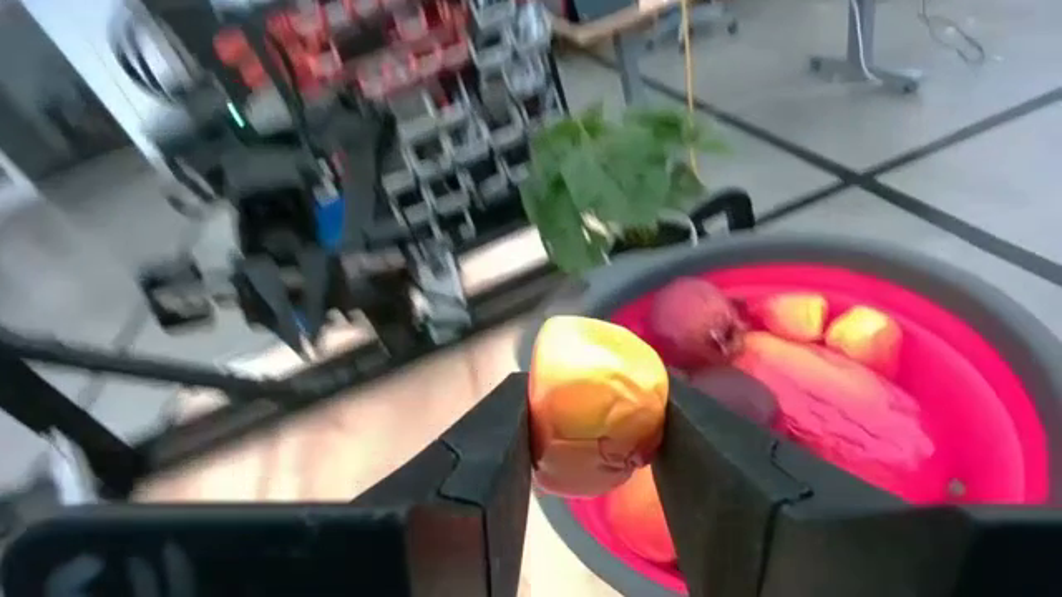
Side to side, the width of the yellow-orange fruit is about 2.3 centimeters.
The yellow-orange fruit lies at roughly 8.8 centimeters from the camera.
